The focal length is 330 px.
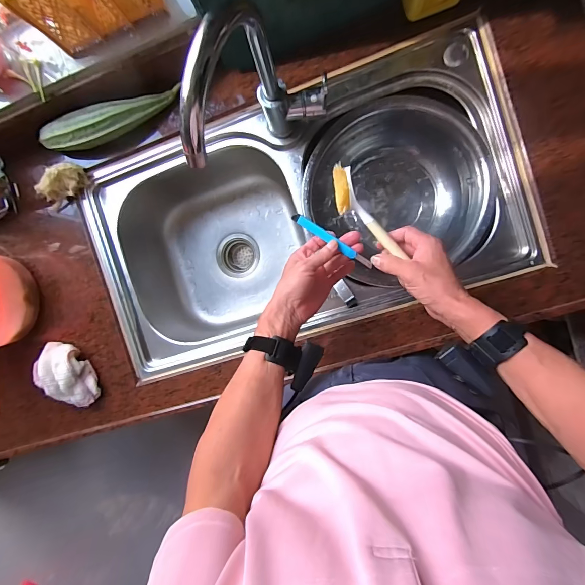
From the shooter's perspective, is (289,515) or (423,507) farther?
(289,515)

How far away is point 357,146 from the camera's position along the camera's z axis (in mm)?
644

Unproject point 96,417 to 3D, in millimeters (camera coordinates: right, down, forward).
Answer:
(-410, 262, 681)

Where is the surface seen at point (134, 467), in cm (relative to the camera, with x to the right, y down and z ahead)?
(-101.4, 112.8, 207.9)

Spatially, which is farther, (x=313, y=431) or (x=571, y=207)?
(x=571, y=207)

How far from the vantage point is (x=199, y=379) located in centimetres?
63.6

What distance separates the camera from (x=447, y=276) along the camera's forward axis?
16.05 inches

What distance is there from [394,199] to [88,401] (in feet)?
2.383

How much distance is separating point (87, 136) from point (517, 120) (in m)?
0.721

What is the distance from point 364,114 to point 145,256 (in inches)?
20.75

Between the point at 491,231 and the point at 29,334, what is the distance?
89.5cm

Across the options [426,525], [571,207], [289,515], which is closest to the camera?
[426,525]

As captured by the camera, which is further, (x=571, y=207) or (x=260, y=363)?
(x=571, y=207)

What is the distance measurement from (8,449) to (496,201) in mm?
1103

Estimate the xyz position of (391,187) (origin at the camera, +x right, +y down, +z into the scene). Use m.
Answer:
(0.195, -0.206, 0.673)

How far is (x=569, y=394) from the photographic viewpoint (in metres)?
0.328

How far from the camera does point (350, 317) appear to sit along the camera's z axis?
0.603 meters

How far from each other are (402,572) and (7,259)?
786 millimetres

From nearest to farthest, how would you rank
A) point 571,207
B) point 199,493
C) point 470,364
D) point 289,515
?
point 289,515, point 199,493, point 470,364, point 571,207

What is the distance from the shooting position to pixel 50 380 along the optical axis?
61.2 cm

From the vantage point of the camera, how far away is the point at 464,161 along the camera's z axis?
1.971 ft

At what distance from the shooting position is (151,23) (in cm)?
54.4

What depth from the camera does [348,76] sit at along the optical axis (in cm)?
58.7
